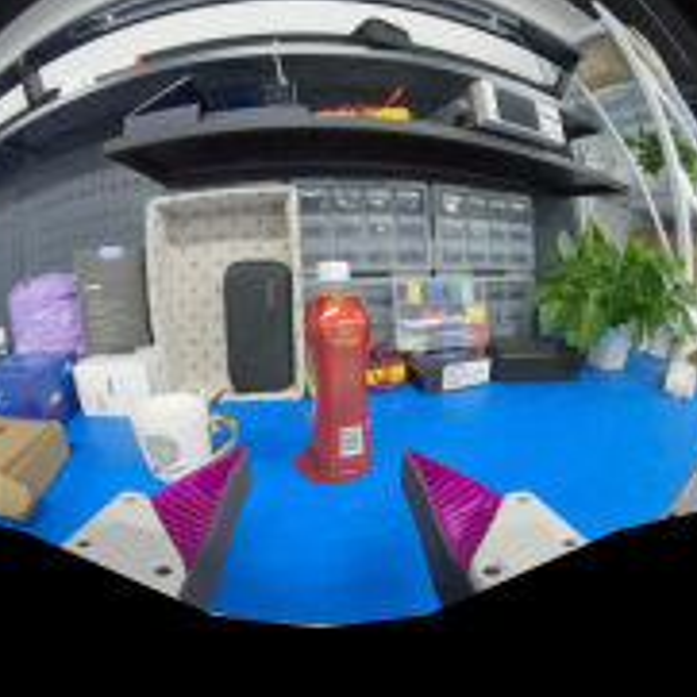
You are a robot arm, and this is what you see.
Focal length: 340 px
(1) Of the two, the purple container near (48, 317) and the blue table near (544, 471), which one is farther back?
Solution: the purple container
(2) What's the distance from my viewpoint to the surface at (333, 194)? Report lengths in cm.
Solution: 58.6 cm
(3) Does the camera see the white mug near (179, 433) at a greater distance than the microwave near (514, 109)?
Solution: no
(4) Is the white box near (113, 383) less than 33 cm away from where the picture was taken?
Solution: no
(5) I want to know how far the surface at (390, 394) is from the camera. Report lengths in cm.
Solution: 58.2 cm
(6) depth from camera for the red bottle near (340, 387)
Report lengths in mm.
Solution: 327 mm
